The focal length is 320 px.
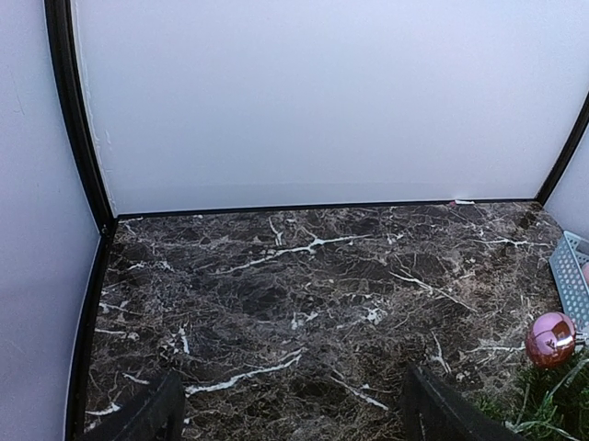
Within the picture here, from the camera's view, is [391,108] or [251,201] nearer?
[391,108]

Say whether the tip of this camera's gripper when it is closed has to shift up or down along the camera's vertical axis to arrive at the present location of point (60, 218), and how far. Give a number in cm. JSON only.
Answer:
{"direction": "up", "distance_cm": 5.9}

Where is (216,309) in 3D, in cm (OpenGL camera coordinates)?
(-9.7, -12.1, -41.9)

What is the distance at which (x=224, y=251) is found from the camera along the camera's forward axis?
0.499 meters

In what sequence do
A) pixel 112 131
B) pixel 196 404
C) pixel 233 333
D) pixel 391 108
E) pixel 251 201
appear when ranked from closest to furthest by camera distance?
pixel 196 404 → pixel 233 333 → pixel 112 131 → pixel 391 108 → pixel 251 201

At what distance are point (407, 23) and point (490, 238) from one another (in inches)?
18.55

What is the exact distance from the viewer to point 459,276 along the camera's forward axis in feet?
1.656

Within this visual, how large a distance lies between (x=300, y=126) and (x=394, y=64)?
19.7 cm

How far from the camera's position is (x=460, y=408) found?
6.5cm

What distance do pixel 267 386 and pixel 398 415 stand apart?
16.6cm

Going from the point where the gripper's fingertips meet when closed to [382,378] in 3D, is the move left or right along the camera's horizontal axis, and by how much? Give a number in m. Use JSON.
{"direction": "right", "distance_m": 0.120}

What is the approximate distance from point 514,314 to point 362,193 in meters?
0.392

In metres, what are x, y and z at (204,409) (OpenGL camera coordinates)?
(-0.095, -0.216, -0.312)

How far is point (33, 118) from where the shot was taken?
30.0 centimetres

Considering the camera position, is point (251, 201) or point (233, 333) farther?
point (251, 201)

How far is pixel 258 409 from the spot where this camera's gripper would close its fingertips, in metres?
0.281

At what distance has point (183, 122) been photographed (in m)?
0.474

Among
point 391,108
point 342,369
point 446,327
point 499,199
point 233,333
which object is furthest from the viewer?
point 499,199

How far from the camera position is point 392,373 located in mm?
366

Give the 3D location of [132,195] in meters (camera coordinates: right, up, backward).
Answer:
(-0.288, 0.050, -0.543)

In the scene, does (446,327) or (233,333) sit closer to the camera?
(233,333)

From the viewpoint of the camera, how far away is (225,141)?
1.686ft

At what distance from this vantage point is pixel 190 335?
38.2 cm

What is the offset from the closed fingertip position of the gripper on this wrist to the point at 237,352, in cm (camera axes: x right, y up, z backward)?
(-6.4, -11.1, -28.2)

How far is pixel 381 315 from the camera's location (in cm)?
43.4

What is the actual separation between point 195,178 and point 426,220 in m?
0.465

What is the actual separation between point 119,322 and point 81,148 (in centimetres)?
28.4
